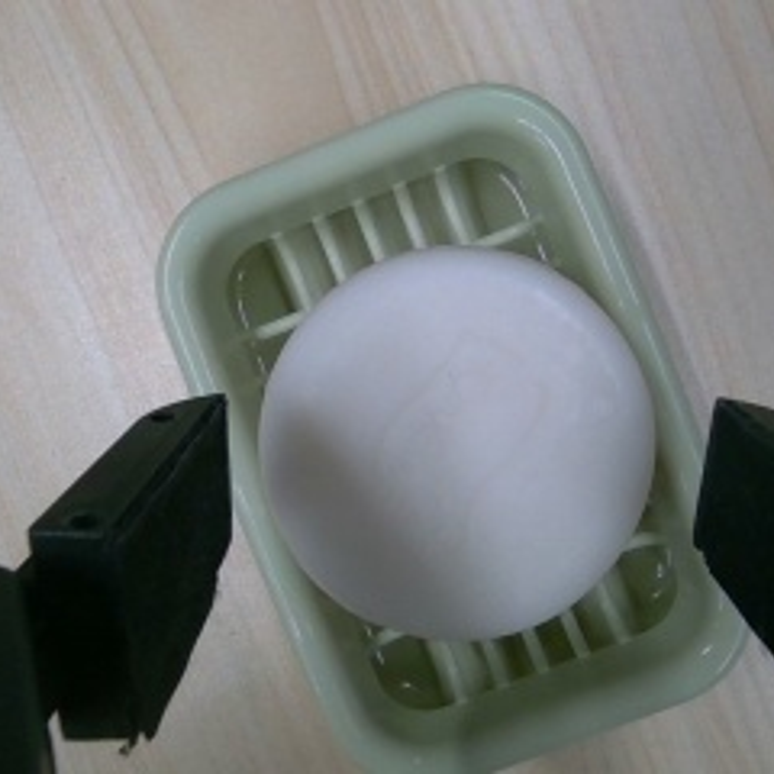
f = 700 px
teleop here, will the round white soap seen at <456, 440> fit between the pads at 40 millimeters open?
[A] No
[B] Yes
A
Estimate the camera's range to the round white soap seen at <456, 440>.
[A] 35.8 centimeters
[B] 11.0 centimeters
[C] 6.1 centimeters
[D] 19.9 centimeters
B
